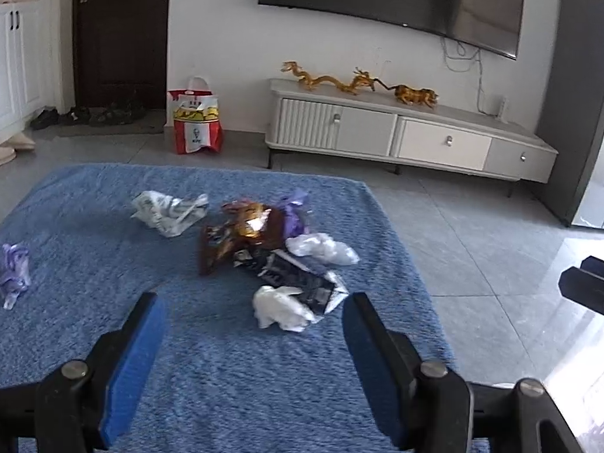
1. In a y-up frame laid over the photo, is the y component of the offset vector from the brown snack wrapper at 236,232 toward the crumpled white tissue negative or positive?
negative
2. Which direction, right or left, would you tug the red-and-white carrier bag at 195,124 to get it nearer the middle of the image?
right
